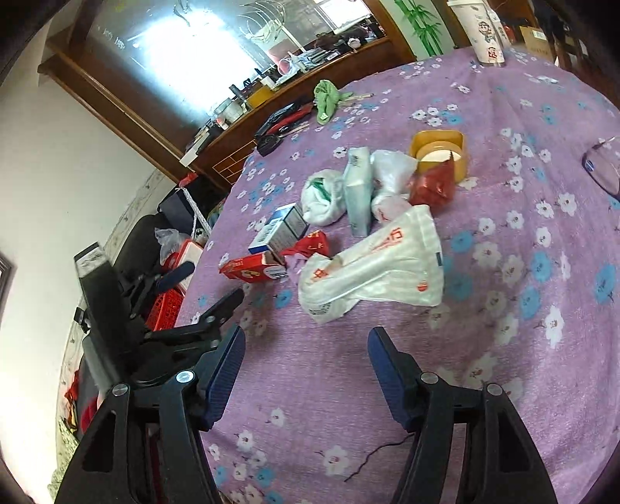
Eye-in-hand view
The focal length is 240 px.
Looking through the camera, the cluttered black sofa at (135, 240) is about 1.16 m away.
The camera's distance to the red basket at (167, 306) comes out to 0.41 m.
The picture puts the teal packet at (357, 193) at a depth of 0.19 m.
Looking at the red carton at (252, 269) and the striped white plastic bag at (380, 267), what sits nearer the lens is the striped white plastic bag.
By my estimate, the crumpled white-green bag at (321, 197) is 0.26 m from the camera.
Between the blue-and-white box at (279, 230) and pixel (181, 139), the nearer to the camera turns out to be the blue-and-white box at (279, 230).
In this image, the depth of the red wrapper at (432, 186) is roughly 0.16 m.
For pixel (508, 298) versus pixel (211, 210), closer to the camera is pixel (508, 298).
